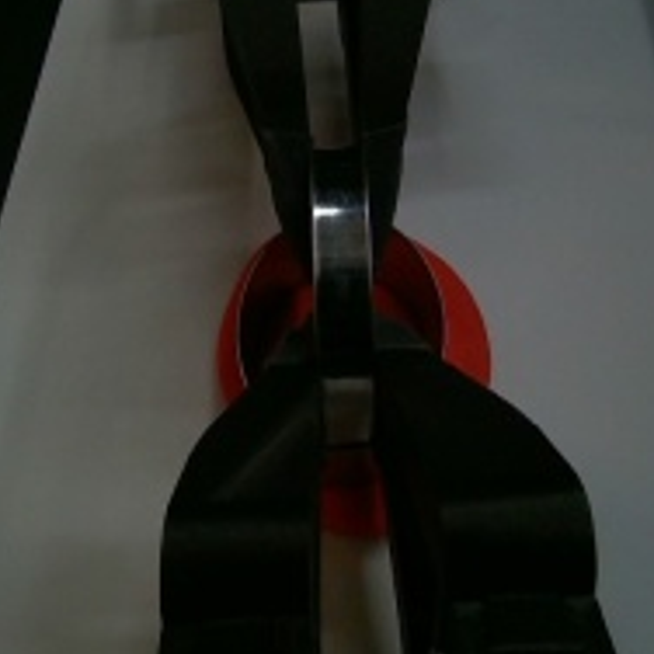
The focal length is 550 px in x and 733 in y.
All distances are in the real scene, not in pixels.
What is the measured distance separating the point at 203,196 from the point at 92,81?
0.253ft

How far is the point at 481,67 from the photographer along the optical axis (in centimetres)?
22.6

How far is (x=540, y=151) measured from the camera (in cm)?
21.0

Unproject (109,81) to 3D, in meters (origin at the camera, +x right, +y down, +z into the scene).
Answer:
(-0.098, -0.082, 0.236)

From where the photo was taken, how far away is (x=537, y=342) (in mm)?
182

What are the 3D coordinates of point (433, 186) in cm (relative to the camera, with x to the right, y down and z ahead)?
(4.0, -4.0, 20.6)

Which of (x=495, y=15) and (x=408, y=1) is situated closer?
(x=408, y=1)

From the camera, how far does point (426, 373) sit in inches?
4.28

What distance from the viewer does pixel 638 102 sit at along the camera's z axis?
0.216 metres

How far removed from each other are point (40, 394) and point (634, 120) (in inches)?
9.26

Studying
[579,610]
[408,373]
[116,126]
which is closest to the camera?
[579,610]

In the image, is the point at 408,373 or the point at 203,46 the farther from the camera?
the point at 203,46

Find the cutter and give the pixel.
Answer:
(339, 231)

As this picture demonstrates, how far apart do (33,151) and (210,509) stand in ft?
0.660

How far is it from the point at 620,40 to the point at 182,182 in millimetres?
189

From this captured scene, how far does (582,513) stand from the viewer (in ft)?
0.241

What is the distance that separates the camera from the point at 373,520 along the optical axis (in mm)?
158

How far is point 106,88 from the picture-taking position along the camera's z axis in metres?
0.235
